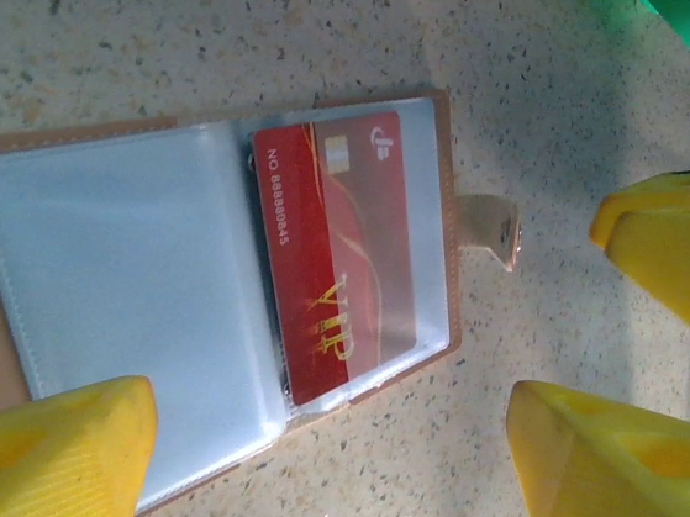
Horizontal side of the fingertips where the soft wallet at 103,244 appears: left
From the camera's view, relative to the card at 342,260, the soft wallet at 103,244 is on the left.
